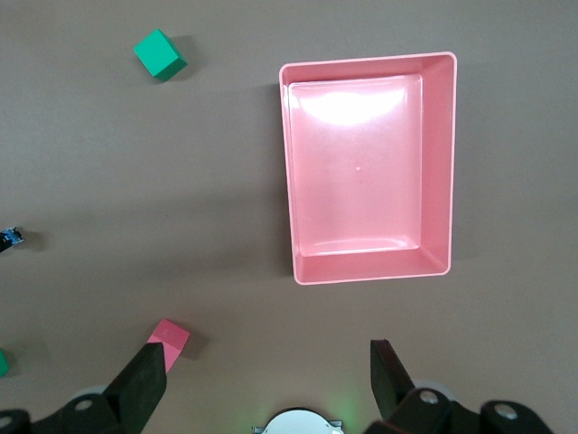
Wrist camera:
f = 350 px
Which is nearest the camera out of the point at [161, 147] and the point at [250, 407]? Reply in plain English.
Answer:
When the point at [161, 147] and the point at [250, 407] are compared by distance to the camera, the closer is the point at [161, 147].
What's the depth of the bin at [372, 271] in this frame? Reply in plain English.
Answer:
The estimated depth of the bin at [372, 271] from the camera is 56.2 cm.
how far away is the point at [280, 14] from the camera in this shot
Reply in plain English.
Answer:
The point at [280, 14] sits 54.3 cm from the camera.
